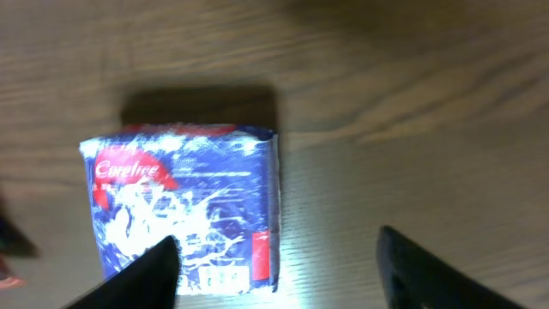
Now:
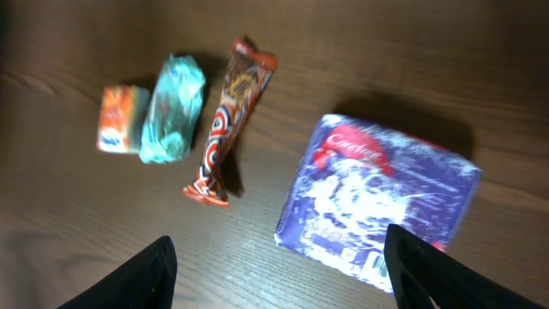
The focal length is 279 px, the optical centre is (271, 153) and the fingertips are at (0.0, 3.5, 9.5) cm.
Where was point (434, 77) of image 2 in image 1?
[165, 45]
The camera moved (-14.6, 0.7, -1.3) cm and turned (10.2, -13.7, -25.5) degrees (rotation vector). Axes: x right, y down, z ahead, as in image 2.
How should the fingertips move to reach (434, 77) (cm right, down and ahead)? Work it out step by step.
Same point in image 1: (165, 45)
Lens distortion: small
Without the rotation = (165, 45) rotated by (-10.2, 13.7, 25.5) degrees = (278, 83)
Shift in x = 278 − 434 = -156 px
Pixels from centre = 278 − 271 = 7 px
Depth = (focal length × move right − pixels from centre × move ahead) ÷ shift = (279 × (-14.6) − 7 × (-1.3)) ÷ (-156) = (-4073.4 − (-9.1)) ÷ (-156) = -4064.3 ÷ (-156) = 26.1 cm
Right of the camera = (x − centre x) × depth ÷ focal length = (434 − 271) × 26.1 ÷ 279 = 15.2 cm
Down from the camera = (y − centre y) × depth ÷ focal length = (77 − 153) × 26.1 ÷ 279 = -7.1 cm
Offset = (right, down, depth) − fingertips = (15.2, -7.1, 26.1) − (0.0, 3.5, 9.5) = (15.2, -10.6, 16.6) cm
Between the fingers? no
